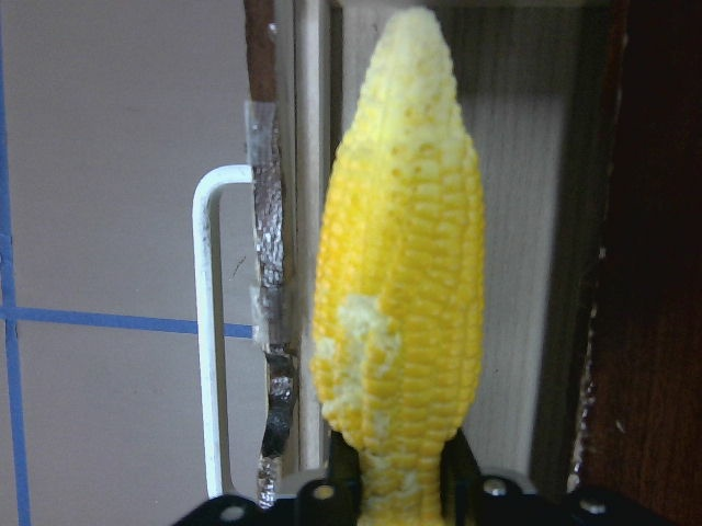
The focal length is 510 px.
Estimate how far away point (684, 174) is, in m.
0.15
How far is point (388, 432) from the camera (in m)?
0.13
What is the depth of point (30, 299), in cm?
38.1
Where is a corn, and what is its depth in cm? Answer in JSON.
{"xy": [398, 295], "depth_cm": 12.4}
